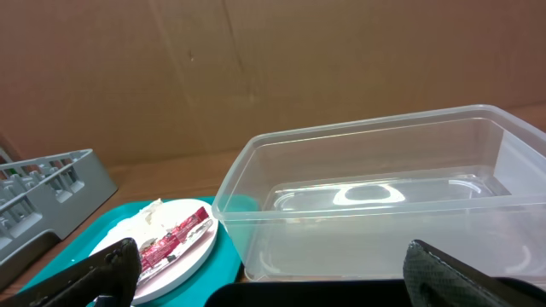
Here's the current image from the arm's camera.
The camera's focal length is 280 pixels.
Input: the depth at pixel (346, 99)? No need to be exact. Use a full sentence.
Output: In camera coordinates, pixel (346, 99) has a depth of 58 centimeters.
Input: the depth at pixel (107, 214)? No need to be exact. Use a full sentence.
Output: In camera coordinates, pixel (107, 214) has a depth of 49 centimeters.
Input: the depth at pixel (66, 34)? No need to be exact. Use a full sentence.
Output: In camera coordinates, pixel (66, 34) has a depth of 60 centimeters.
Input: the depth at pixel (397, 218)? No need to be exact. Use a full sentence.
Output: In camera coordinates, pixel (397, 218) has a depth of 22 centimeters.
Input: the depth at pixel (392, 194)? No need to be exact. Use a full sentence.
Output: In camera coordinates, pixel (392, 194) has a depth of 39 centimeters.
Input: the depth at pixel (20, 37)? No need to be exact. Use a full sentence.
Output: In camera coordinates, pixel (20, 37) has a depth of 63 centimeters.
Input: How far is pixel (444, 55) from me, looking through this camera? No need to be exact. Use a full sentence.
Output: From where the picture was taken, pixel (444, 55) is about 51 centimeters away.
